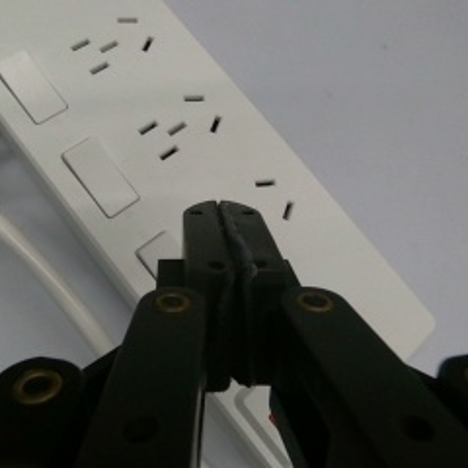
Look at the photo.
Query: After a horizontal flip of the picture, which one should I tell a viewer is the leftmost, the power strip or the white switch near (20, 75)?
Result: the power strip
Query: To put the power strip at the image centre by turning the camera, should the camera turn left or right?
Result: left
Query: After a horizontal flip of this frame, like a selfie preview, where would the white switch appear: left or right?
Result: right
